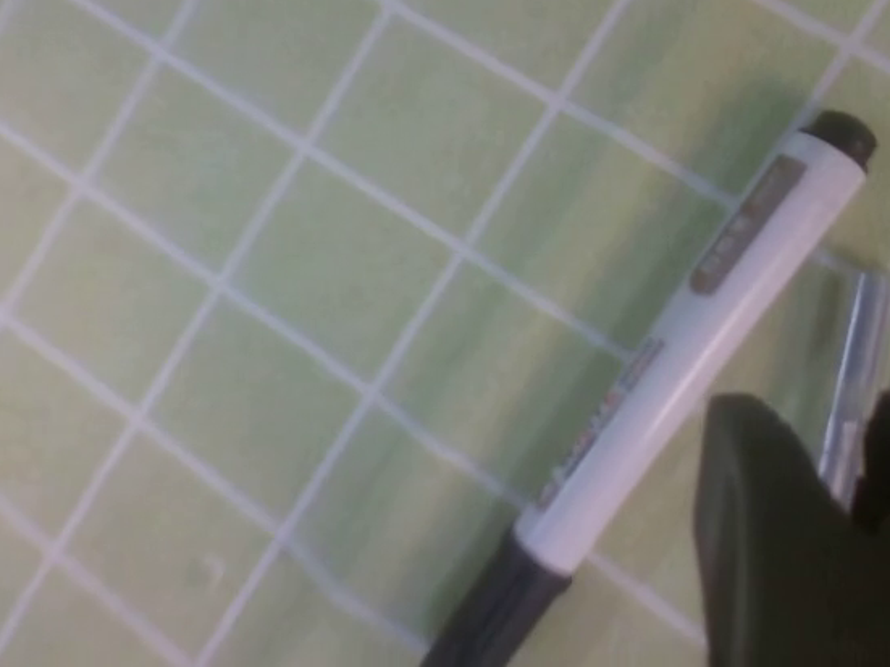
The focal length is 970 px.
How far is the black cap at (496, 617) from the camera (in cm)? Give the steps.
Physical size ≈ 1.5 cm
Edge pixels: (467, 598), (526, 637)
Apparent size = √((526 - 467)² + (637 - 598)²) = 71 px
Distance = focal length · physical size / apparent size = 970 · 1.5 / 71 = 20.5 cm
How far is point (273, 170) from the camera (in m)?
0.25
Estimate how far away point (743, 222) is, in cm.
20.2
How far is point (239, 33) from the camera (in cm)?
25.2
